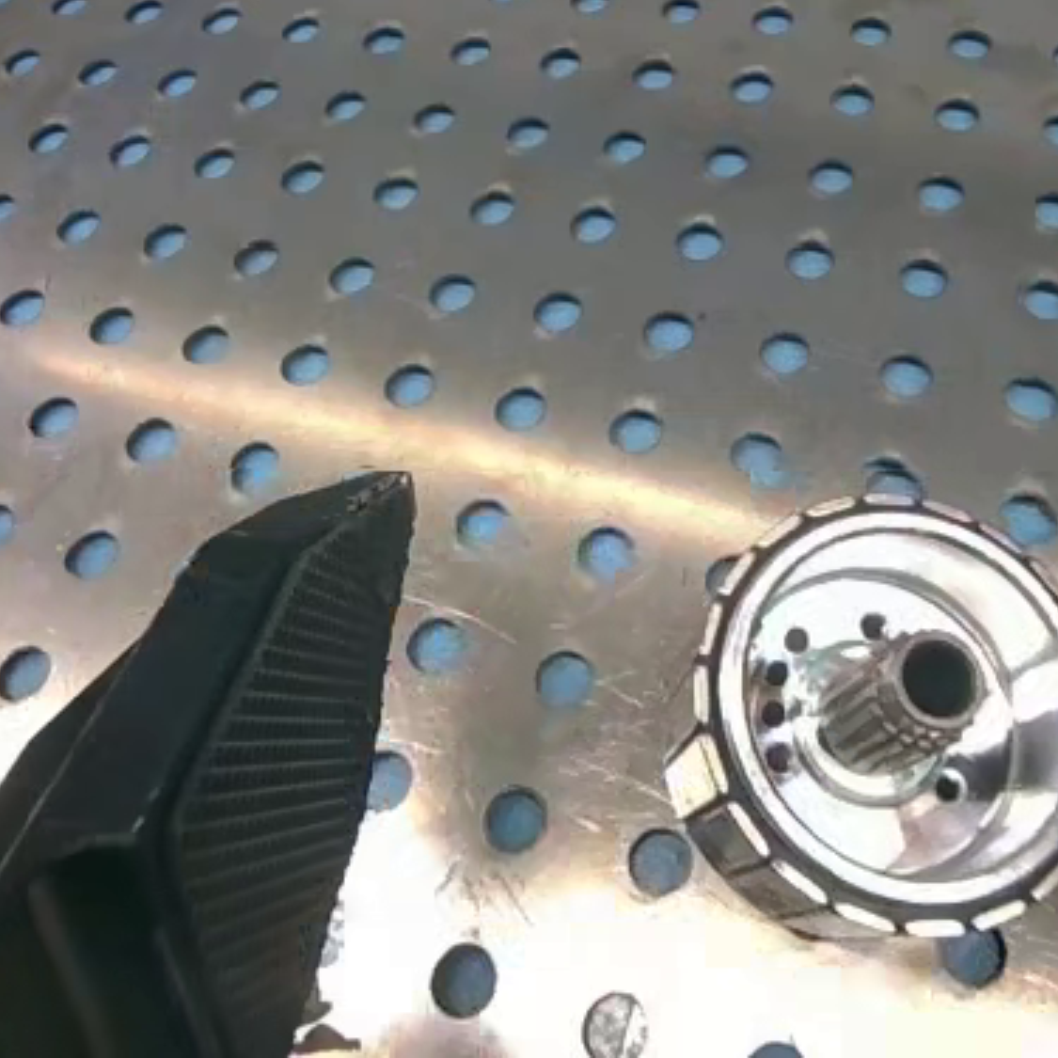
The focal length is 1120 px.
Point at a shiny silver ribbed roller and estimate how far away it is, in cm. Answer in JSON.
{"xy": [890, 768], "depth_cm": 10.4}
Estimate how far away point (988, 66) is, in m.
0.18
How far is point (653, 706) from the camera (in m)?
0.13
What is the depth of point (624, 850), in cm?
12.4
